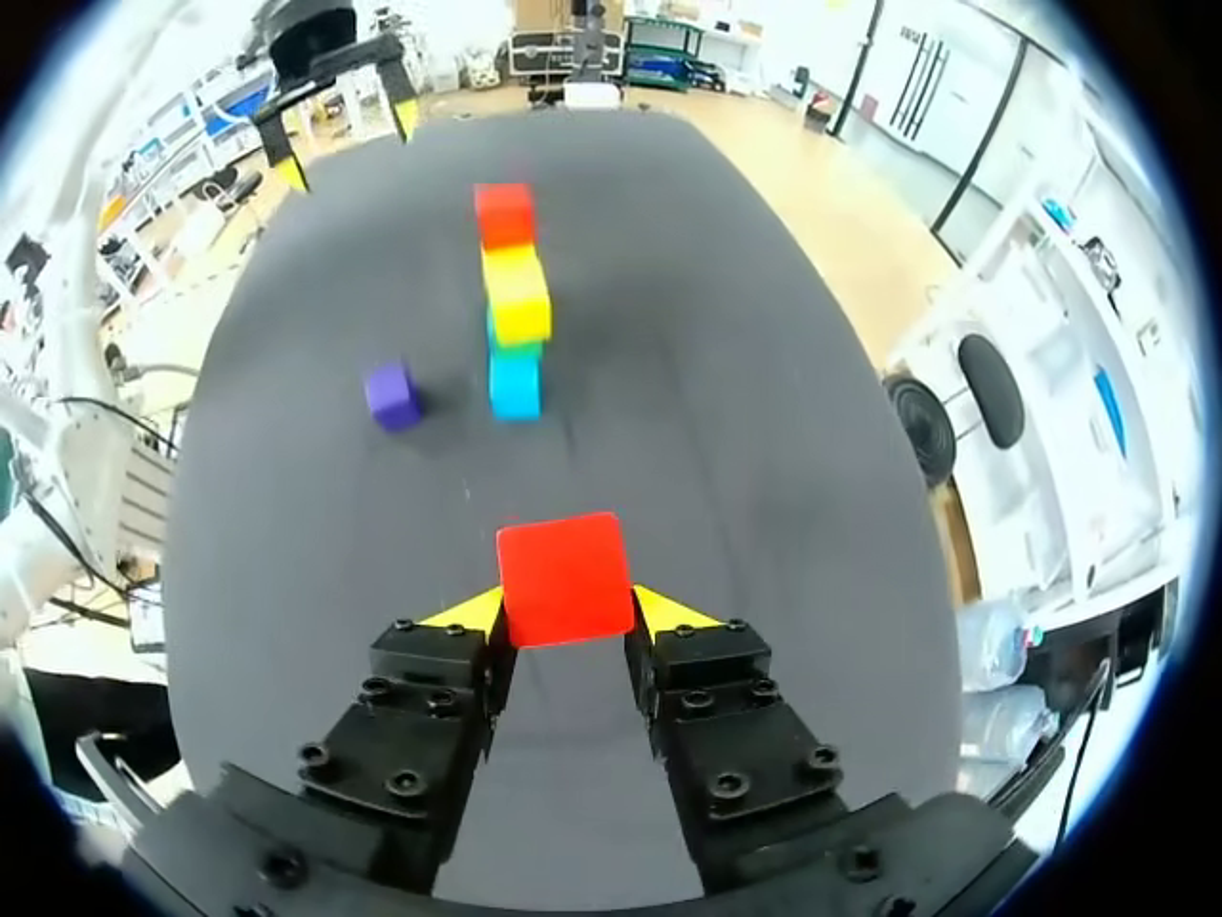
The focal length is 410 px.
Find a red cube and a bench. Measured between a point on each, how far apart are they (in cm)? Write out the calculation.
Red cube: at (566, 577), depth: about 9.8 cm
Bench: at (764, 381), depth: about 29.1 cm
Gap across the image: about 16.7 cm
Depth gap = 29.1 - 9.8 = 19.3 cm
Distance = sqrt(gap across the image^2 + depth gap^2) = sqrt(16.7^2 + 19.3^2) = 25.5 cm
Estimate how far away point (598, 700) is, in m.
0.197
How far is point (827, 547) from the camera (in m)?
0.238
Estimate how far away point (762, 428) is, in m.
0.274
